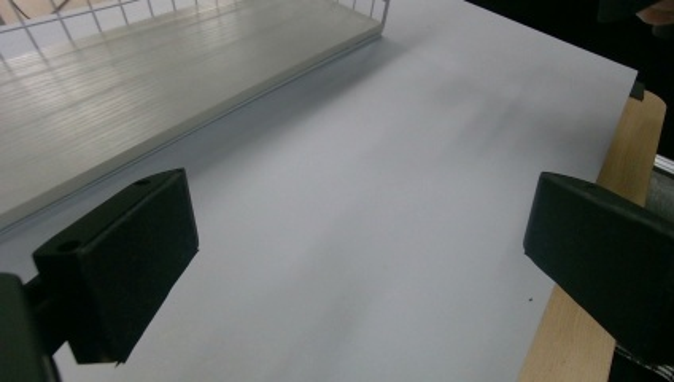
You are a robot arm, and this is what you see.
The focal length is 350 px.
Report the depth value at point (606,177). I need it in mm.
roughly 294 mm
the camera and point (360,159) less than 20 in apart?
yes
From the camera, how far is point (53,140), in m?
roughly 0.219 m
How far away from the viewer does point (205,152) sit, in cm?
roughly 25.0 cm
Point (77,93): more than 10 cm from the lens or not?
yes
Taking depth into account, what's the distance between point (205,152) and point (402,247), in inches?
roughly 6.1 in
